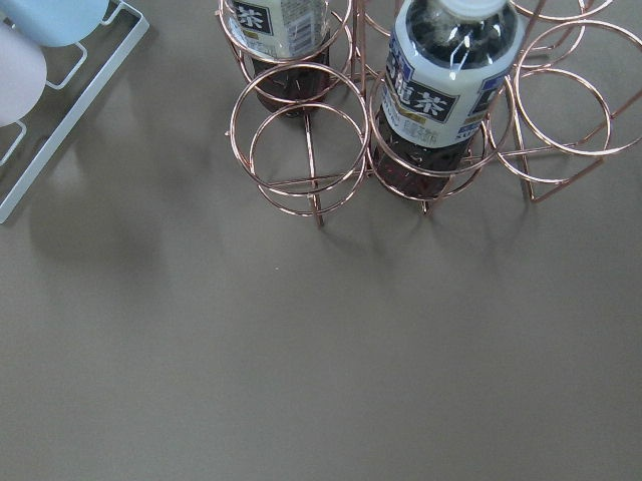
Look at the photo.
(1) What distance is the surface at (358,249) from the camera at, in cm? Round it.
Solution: I'd say 39 cm.
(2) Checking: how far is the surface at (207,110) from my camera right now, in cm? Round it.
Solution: Roughly 42 cm.
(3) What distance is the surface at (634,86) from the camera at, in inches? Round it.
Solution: It's roughly 16 in from the lens.
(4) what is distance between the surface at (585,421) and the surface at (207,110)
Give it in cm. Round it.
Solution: Roughly 41 cm.
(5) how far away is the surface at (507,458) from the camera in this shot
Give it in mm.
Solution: 361 mm from the camera.
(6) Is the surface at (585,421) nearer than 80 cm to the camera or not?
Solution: Yes
